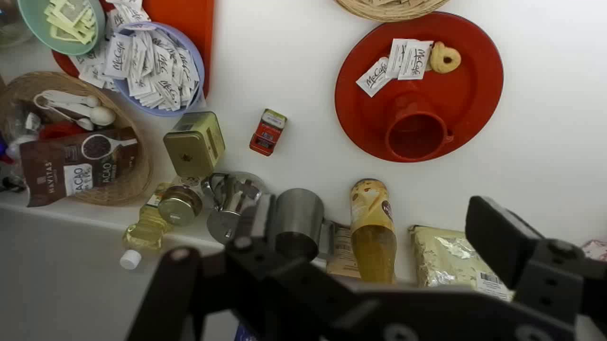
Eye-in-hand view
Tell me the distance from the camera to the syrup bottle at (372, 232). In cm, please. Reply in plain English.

Somewhere near 56.8 cm.

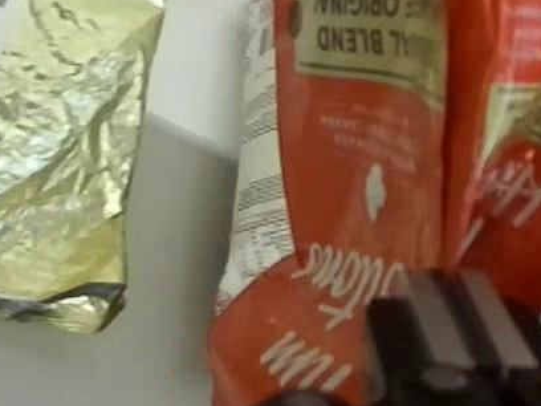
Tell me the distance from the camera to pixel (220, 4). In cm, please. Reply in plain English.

Somewhere near 66.4 cm.

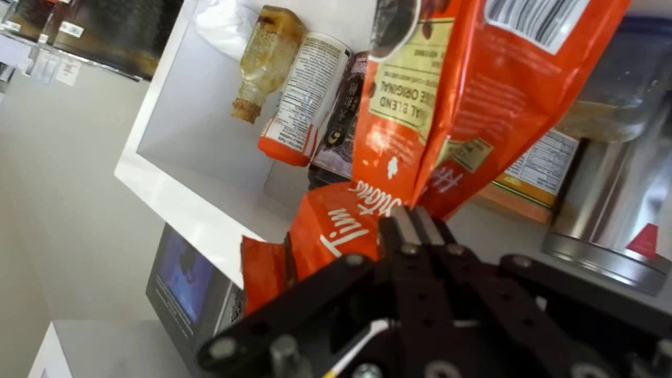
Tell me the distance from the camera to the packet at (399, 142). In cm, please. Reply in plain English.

Somewhere near 17.3 cm.

